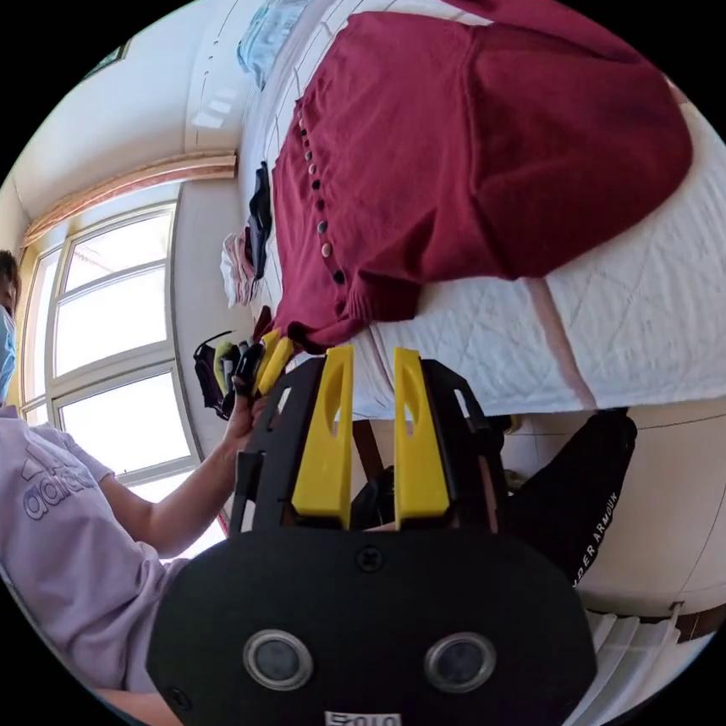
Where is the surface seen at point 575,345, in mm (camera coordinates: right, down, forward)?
(124, -13, 104)

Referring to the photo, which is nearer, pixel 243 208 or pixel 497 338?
pixel 497 338

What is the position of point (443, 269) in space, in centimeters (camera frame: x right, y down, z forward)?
(4.8, -5.7, 13.2)

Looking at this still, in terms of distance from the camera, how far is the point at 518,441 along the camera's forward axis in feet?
2.32

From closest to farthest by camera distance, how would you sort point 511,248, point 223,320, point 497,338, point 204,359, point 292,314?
point 511,248 < point 497,338 < point 292,314 < point 204,359 < point 223,320

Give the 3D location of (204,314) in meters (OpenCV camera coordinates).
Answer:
(-0.911, -0.290, 1.183)

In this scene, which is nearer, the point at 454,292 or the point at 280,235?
the point at 454,292

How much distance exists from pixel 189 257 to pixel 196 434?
3.460ft

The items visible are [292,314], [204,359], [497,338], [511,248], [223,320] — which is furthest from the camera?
[223,320]

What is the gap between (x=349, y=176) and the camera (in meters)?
0.23

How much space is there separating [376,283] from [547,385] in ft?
0.49

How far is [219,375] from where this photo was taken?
0.85 metres

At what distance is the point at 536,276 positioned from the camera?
0.338 feet

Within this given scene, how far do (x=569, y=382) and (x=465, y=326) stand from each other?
8.4 centimetres

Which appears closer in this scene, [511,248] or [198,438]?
[511,248]

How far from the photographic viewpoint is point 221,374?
85.6 centimetres

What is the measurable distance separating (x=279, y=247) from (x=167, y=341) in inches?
47.73

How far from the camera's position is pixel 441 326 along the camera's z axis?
0.609 feet

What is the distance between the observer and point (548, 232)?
82 mm

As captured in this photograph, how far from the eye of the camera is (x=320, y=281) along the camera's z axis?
13.02 inches

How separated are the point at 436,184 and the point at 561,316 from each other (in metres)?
0.12

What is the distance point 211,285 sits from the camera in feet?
3.99

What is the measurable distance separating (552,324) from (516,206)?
0.234ft
